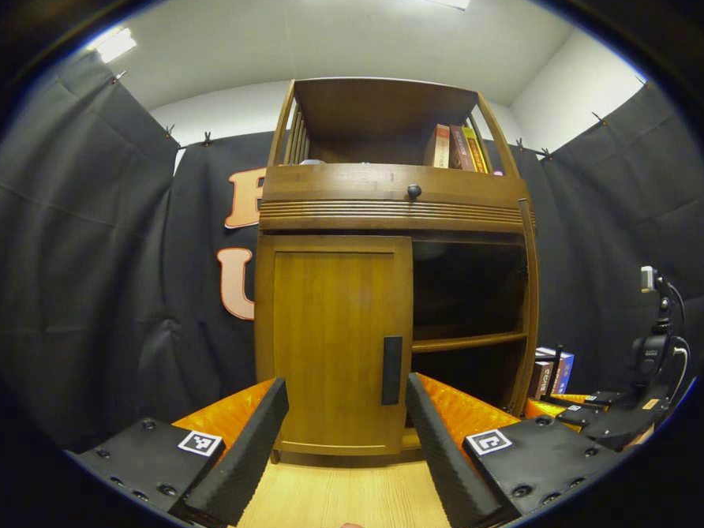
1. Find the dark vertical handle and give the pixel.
391,368
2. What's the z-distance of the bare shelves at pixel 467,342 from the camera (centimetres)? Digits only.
43.3
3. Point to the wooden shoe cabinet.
394,205
